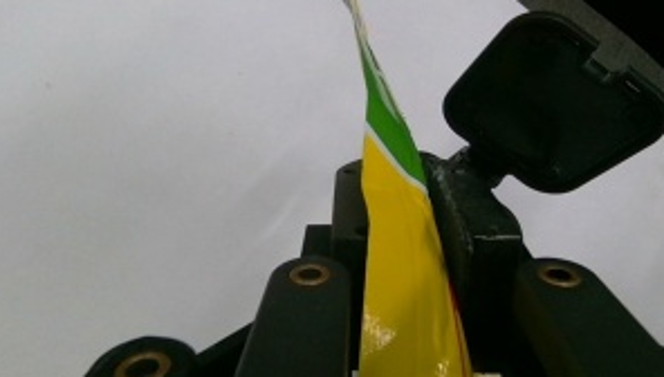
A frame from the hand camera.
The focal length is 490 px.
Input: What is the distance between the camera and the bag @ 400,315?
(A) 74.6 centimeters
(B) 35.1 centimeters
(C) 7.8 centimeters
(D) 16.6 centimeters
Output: C
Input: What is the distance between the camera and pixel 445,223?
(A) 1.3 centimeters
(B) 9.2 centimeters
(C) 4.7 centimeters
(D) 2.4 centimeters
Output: B
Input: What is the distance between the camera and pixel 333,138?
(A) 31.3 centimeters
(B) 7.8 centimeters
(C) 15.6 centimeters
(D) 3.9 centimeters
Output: A
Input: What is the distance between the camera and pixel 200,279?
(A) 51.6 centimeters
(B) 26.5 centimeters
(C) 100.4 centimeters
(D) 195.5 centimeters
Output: B
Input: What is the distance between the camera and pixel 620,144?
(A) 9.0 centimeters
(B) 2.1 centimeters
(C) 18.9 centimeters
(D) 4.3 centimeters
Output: C
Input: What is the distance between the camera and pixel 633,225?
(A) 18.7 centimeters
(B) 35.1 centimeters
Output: B
